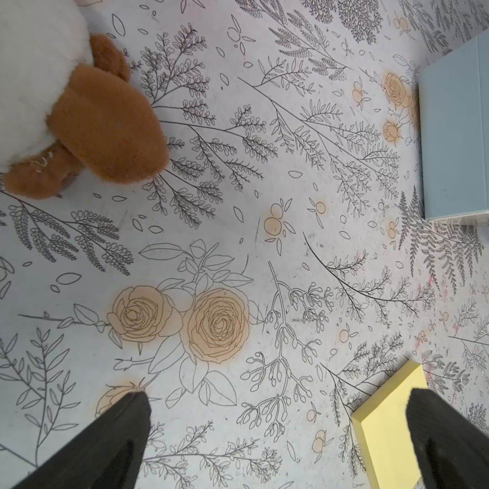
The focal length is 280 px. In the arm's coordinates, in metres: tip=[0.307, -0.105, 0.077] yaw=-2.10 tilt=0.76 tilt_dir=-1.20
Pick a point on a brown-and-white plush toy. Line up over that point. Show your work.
Brown-and-white plush toy: pixel (4, 85)
Spot straight below the gripper: (212, 354)
Gap right in the image ≈ -0.084 m
Gap up in the image ≈ 0.099 m
Image right, in the arm's axes = (cos(yaw), sin(yaw)) = (cos(-2.10), sin(-2.10)) = (-0.505, -0.863)
Image up, in the arm's axes = (-sin(yaw), cos(yaw)) = (0.863, -0.505)
Move = gap right × image right + gap up × image up = -0.084 × (-0.505, -0.863) + 0.099 × (0.863, -0.505) = (0.128, 0.022) m
Goal = tip + move = (0.307, -0.105) + (0.128, 0.022) = (0.435, -0.083) m
Length of the move = √(0.128² + 0.022²) = 0.130 m
Lined up before the move (within 0.02 m)? 0.130 ≥ 0.02, so no
